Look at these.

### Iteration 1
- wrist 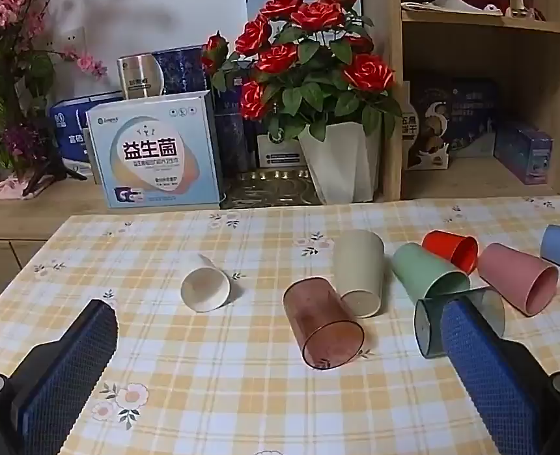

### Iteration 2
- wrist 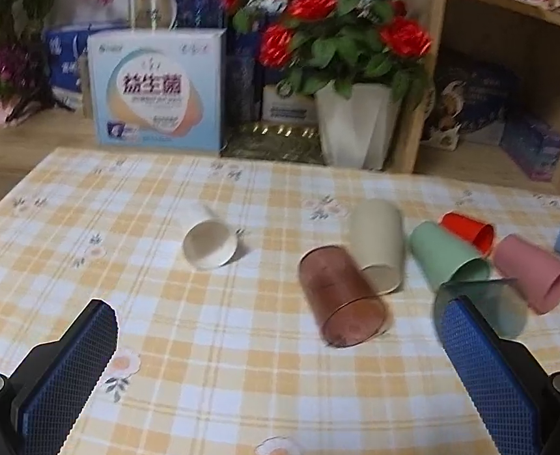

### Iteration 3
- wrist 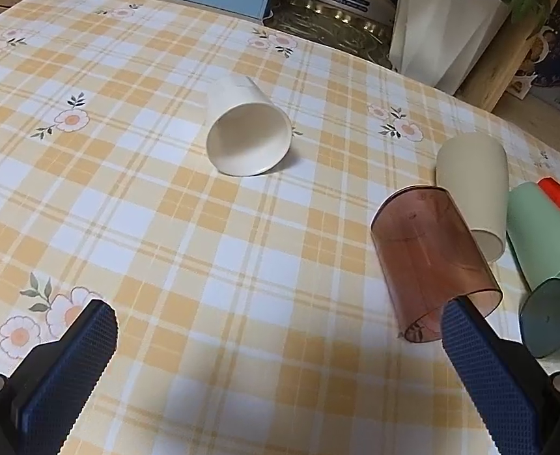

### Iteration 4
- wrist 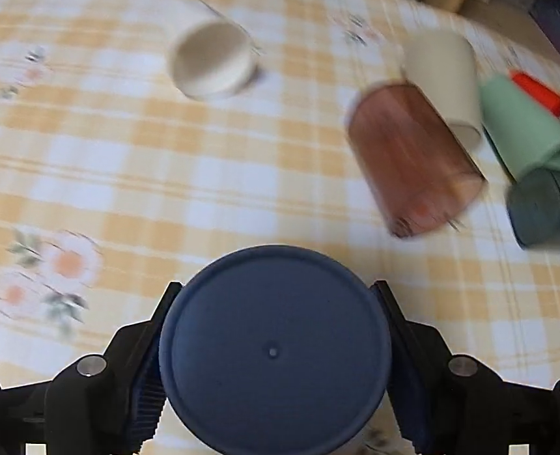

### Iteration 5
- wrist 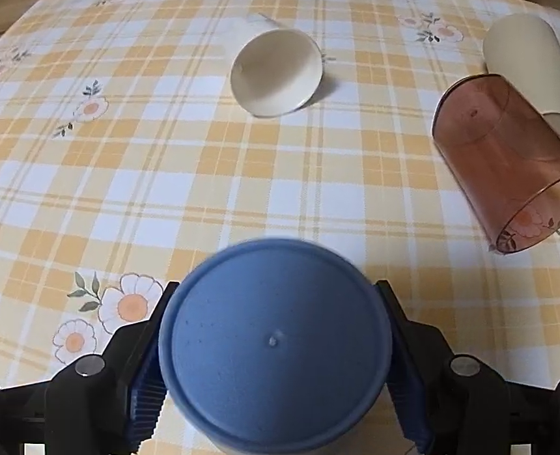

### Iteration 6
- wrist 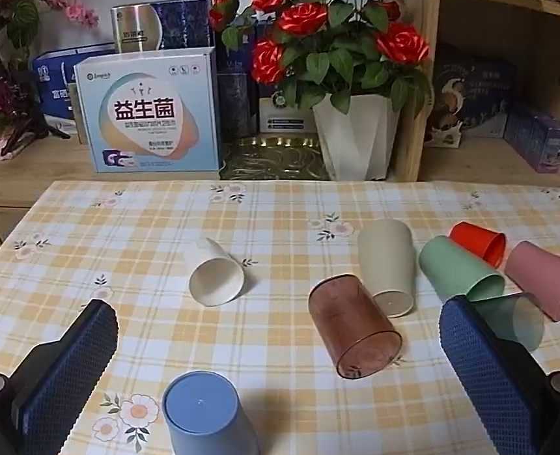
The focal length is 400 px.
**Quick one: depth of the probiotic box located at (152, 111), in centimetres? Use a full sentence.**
The depth of the probiotic box located at (152, 111) is 70.6 cm.

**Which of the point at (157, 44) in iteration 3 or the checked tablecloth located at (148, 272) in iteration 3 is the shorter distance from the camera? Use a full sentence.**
Between the point at (157, 44) in iteration 3 and the checked tablecloth located at (148, 272) in iteration 3, the one more in the foreground is the checked tablecloth located at (148, 272) in iteration 3.

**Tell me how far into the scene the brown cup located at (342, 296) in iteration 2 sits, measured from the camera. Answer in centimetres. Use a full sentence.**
The distance from the camera to the brown cup located at (342, 296) in iteration 2 is 36.5 cm.

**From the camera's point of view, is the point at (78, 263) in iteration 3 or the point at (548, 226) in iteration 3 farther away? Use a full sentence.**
Comparing how far the point at (548, 226) in iteration 3 and the point at (78, 263) in iteration 3 are from the camera, the farther is the point at (548, 226) in iteration 3.

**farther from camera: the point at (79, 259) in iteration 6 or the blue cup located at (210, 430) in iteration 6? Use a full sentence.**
From the camera's viewpoint, the farther of the point at (79, 259) in iteration 6 and the blue cup located at (210, 430) in iteration 6 is the point at (79, 259) in iteration 6.

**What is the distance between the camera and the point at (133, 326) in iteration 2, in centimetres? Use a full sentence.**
The distance between the lens and the point at (133, 326) in iteration 2 is 39.1 cm.

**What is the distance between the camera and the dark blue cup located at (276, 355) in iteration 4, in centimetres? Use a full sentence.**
The dark blue cup located at (276, 355) in iteration 4 lies at roughly 8.4 cm from the camera.

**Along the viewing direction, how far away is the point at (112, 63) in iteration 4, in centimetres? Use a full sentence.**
The distance from the camera to the point at (112, 63) in iteration 4 is 29.3 cm.

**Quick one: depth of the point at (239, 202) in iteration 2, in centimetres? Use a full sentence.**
The distance between the camera and the point at (239, 202) in iteration 2 comes out to 59.7 cm.

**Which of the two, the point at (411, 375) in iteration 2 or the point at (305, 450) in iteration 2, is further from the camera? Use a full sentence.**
Of the point at (411, 375) in iteration 2 and the point at (305, 450) in iteration 2, the more distant from the viewpoint is the point at (411, 375) in iteration 2.

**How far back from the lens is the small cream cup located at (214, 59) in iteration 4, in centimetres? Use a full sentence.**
The estimated depth of the small cream cup located at (214, 59) in iteration 4 from the camera is 28.1 cm.

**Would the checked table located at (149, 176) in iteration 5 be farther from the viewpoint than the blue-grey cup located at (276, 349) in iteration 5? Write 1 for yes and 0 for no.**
1

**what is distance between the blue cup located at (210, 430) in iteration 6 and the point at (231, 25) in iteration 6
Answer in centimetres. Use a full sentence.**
As the crow flies, the blue cup located at (210, 430) in iteration 6 to the point at (231, 25) in iteration 6 is 59.8 cm.

